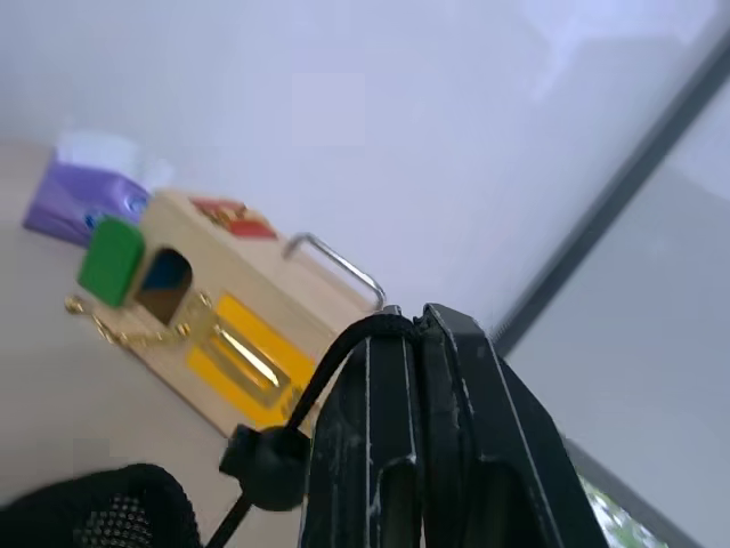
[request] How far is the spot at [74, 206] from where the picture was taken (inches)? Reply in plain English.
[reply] From where the picture was taken, the spot at [74, 206] is about 16.4 in away.
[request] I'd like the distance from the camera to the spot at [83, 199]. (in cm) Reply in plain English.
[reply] The distance between the lens and the spot at [83, 199] is 42.4 cm.
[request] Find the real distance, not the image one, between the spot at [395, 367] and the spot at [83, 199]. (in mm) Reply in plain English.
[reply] distance from the spot at [395, 367] to the spot at [83, 199] is roughly 454 mm
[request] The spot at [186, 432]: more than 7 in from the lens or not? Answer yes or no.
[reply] yes
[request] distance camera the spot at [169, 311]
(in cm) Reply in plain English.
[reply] The range from the camera to the spot at [169, 311] is 35.9 cm.
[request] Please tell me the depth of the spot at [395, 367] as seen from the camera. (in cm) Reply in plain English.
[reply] The spot at [395, 367] appears at a camera distance of 7.1 cm.
